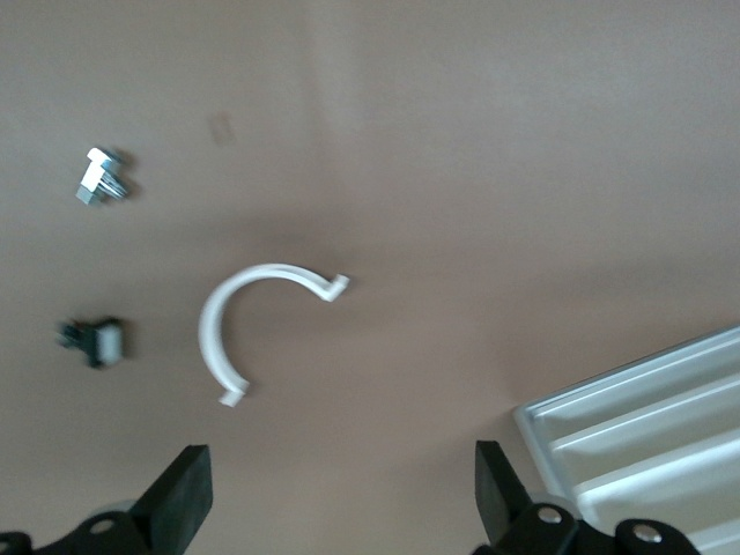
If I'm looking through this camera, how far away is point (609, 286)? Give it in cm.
About 47.6 cm
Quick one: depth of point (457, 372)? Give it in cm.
About 50.8 cm
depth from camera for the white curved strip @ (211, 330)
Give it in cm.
About 48.6 cm
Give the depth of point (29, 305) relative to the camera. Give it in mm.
About 497 mm
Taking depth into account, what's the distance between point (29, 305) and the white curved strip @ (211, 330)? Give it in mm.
About 210 mm
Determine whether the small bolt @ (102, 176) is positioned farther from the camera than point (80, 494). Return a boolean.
False
